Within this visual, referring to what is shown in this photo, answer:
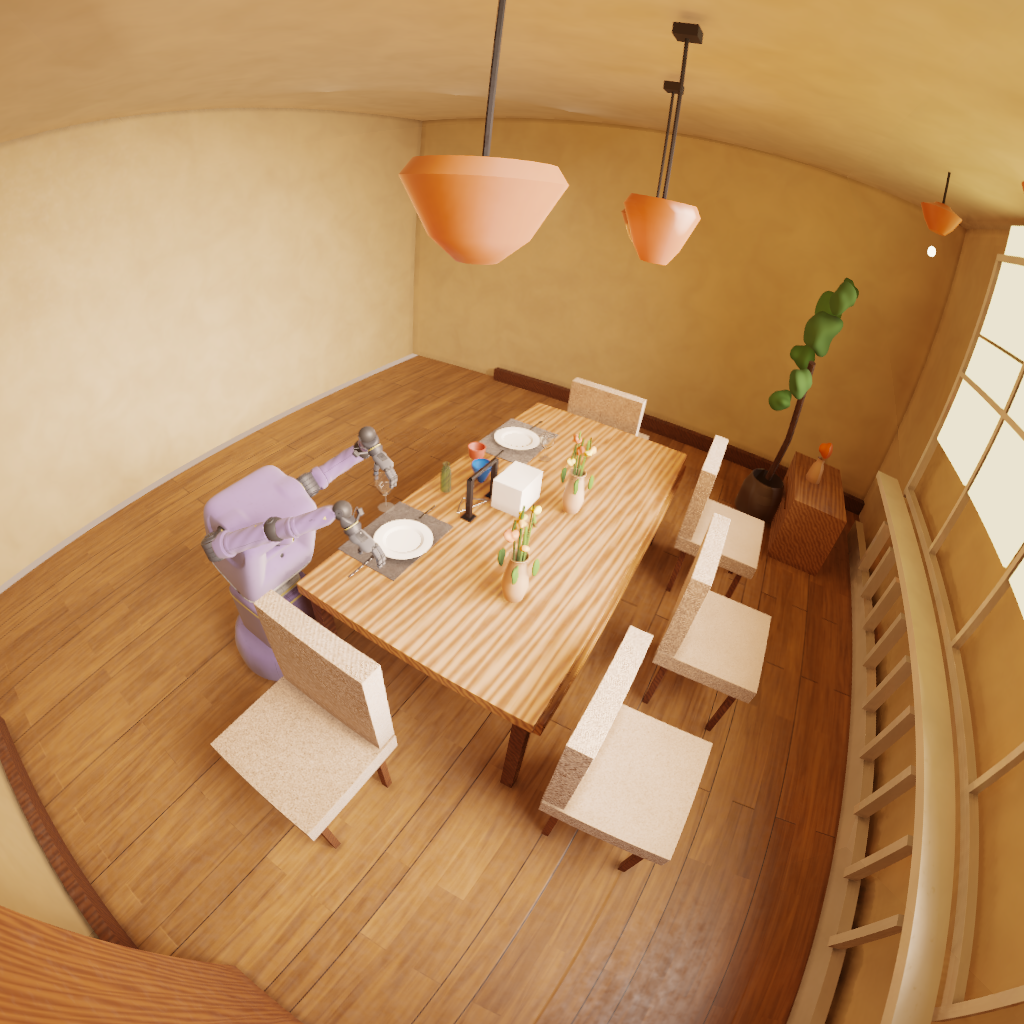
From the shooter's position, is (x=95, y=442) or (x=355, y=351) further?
(x=355, y=351)

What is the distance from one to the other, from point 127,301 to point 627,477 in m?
3.80

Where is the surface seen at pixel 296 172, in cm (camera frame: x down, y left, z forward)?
(-306.3, 194.4, 344.0)

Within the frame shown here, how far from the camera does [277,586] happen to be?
80.56 inches

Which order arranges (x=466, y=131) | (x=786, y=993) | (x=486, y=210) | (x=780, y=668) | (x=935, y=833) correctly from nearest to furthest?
1. (x=486, y=210)
2. (x=935, y=833)
3. (x=786, y=993)
4. (x=780, y=668)
5. (x=466, y=131)

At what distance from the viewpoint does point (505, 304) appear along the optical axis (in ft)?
16.88

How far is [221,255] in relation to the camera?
324.2 centimetres

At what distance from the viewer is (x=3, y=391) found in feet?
6.61

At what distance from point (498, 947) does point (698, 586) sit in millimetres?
1690

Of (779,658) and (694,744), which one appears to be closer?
(694,744)

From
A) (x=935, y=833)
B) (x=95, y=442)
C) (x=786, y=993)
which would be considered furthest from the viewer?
(x=95, y=442)

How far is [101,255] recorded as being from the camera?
91.28 inches

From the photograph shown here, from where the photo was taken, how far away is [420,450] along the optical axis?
423.0cm

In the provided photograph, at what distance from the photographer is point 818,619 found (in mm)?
2999

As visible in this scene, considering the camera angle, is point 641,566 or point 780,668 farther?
point 641,566

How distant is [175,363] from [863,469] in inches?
248.92

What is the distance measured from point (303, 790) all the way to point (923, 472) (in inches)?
160.83

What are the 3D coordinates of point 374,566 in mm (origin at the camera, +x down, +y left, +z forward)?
(231, 583, 2038)

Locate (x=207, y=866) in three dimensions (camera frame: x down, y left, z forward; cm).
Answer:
(153.0, 131.4, 146.2)

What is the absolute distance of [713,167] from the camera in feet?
11.06

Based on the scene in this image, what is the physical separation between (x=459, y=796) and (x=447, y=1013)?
1003 mm

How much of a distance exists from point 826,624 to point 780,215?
338.3 cm

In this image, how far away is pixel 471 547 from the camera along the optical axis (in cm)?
220.3
